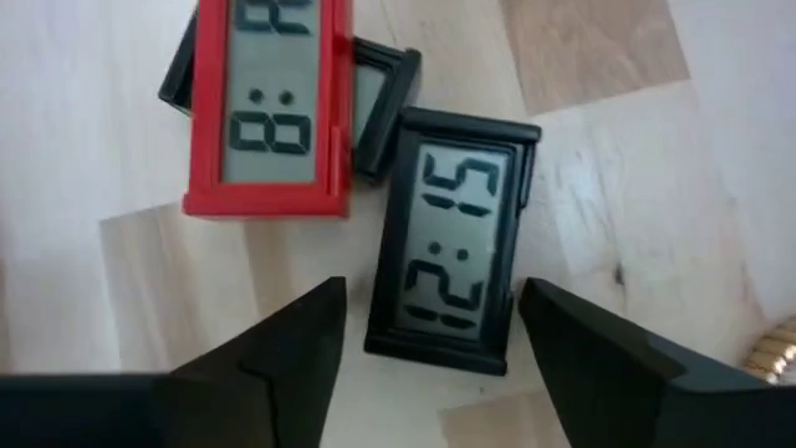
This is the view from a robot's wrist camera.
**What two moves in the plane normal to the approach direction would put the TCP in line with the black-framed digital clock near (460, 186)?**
0.5 cm to the right and 3.0 cm up.

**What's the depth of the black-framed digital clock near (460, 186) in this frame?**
9.8 cm.

